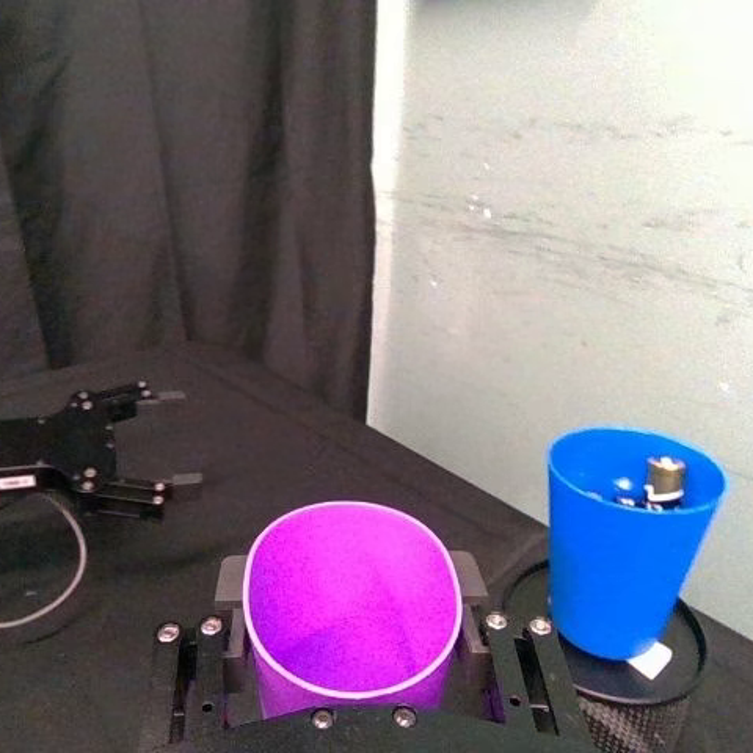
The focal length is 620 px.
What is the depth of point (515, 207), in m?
0.779
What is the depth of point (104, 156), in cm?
76.7
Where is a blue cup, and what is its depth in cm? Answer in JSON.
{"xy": [622, 557], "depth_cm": 22.6}
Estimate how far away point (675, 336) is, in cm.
66.0
